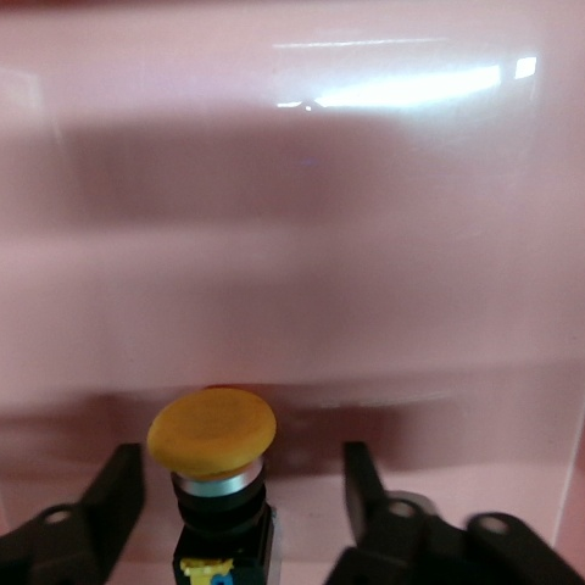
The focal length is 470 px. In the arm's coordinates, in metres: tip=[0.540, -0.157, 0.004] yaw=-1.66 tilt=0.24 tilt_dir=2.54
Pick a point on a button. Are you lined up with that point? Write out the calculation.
Button: at (213, 469)
Where the gripper would land: (243, 466)
Offset right in the picture ~ -0.005 m
Offset up in the picture ~ 0.018 m
Picture right, in the arm's axes = (cos(yaw), sin(yaw)) = (cos(-1.66), sin(-1.66)) = (-0.089, -0.996)
Picture up, in the arm's axes = (-sin(yaw), cos(yaw)) = (0.996, -0.089)
Move = offset right * picture right + offset up * picture up = -0.005 * (-0.089, -0.996) + 0.018 * (0.996, -0.089) = (0.018, 0.003) m
Target = tip + move = (0.540, -0.157) + (0.018, 0.003) = (0.558, -0.154) m
Distance to move = sqrt(0.018**2 + 0.003**2) = 0.018 m
Lined up (within 0.02 m)? 0.018 < 0.02, so yes
